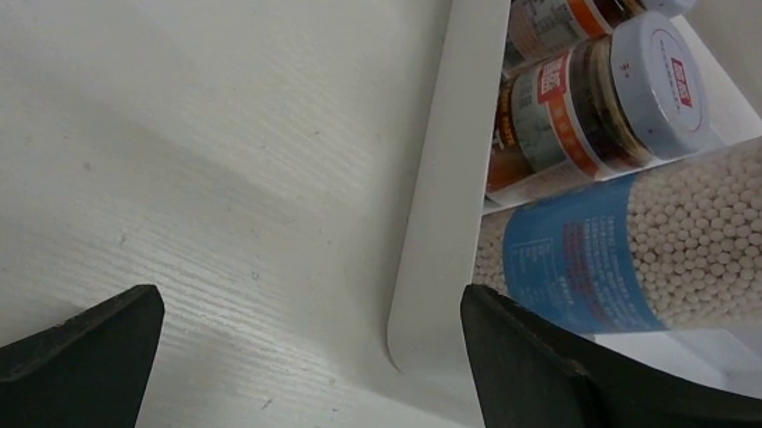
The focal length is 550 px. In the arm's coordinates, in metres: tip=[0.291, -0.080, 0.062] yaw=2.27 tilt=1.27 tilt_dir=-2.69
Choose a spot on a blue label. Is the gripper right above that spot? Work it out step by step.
Blue label: pixel (566, 249)
Where the gripper would land: (223, 320)
Gap right in the picture: about 0.099 m
Gap up in the picture: about 0.025 m
Picture right, in the arm's axes = (cos(yaw), sin(yaw)) = (cos(2.27), sin(2.27)) = (-0.644, 0.765)
Picture up, in the arm's axes = (-sin(yaw), cos(yaw)) = (-0.765, -0.644)
Move = gap right * picture right + gap up * picture up = 0.099 * (-0.644, 0.765) + 0.025 * (-0.765, -0.644) = (-0.083, 0.060) m
New position = tip + move = (0.291, -0.080) + (-0.083, 0.060) = (0.208, -0.020) m
Distance to move = sqrt((-0.083)^2 + 0.060^2) = 0.102 m
Lined up (within 0.02 m)? 0.102 >= 0.02, so no
